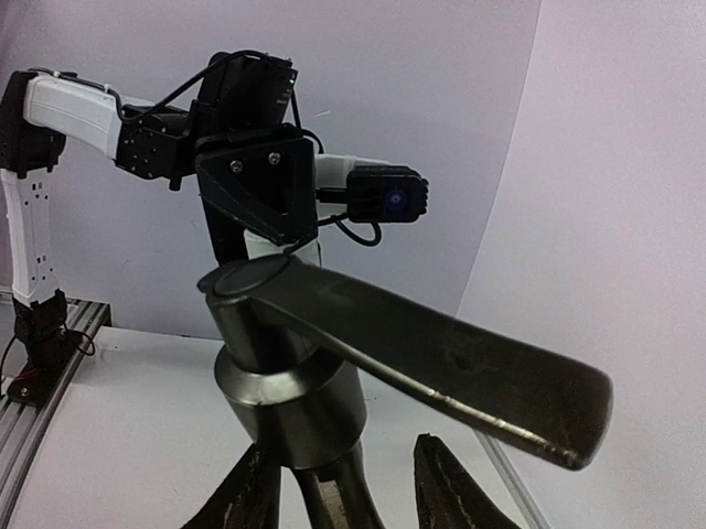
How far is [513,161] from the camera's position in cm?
67.7

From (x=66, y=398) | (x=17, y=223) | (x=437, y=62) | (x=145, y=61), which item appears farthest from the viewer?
(x=437, y=62)

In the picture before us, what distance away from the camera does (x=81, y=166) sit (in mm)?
558

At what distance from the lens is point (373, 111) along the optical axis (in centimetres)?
62.1

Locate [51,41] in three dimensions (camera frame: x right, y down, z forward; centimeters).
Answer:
(-51.6, -39.3, 44.6)

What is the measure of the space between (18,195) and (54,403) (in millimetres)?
319

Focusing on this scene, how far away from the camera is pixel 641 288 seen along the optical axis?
385 millimetres

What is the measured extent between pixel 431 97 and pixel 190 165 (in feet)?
1.614

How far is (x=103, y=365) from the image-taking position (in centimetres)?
55.9

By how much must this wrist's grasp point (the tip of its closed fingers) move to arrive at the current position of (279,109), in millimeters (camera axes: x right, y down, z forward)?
(-53, -172, 181)

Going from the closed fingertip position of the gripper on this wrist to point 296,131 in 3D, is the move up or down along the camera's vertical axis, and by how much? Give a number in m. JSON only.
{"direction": "up", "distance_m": 0.129}

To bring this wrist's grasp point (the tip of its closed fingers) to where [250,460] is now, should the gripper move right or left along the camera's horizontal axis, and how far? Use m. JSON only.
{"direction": "left", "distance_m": 0.025}

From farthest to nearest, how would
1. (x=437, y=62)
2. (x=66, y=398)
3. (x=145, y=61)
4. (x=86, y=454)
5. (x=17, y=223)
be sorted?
(x=437, y=62), (x=145, y=61), (x=66, y=398), (x=86, y=454), (x=17, y=223)

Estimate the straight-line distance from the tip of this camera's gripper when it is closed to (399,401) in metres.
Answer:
0.611

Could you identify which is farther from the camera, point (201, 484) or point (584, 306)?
point (584, 306)

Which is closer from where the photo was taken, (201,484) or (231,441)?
(201,484)

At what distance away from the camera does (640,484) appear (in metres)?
0.318

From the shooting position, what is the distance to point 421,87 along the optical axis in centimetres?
61.7

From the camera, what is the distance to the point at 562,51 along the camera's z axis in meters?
0.532

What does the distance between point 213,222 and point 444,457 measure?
18.3cm

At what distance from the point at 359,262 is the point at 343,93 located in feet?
1.040

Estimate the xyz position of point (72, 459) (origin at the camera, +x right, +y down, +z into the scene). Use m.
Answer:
(-0.371, 0.264, 0.378)

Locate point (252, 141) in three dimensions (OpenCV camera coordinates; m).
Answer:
(-0.053, -0.071, 0.206)

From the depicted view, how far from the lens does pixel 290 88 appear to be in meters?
0.275

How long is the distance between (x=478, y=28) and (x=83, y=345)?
937 millimetres

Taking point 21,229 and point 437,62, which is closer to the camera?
point 21,229

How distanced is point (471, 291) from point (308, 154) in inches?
26.05
